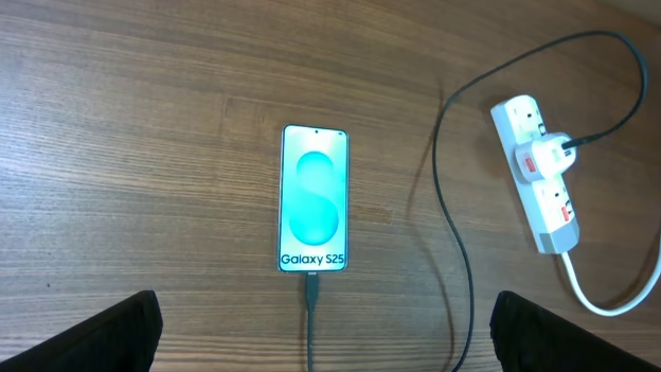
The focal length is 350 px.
I'd like the distance from the camera to the point at (248, 272). 32.4 cm
If you measured from the camera, would the point at (397, 17) or the point at (42, 12) be closer? the point at (42, 12)
Where along the depth axis is the point at (256, 249), counting from the camera? 32.9 cm
The point at (262, 101): less than 70 cm from camera? Yes or no? yes
How far from the point at (248, 272) is the point at (256, 249)? 2.3 cm
